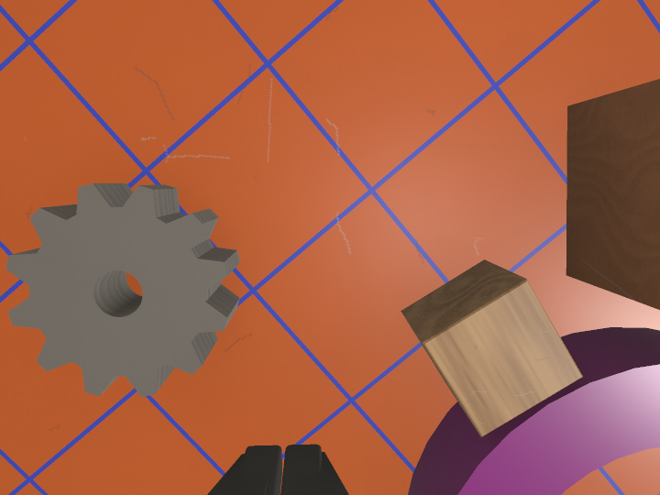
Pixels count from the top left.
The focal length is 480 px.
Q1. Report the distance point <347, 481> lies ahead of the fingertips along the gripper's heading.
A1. 0.4 inches

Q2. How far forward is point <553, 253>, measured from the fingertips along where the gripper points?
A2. 0.3 inches

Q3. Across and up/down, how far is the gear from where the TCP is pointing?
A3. left by 1.5 inches, up by 1.6 inches

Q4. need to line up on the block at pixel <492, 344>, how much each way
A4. right by 1.8 inches, up by 1.3 inches

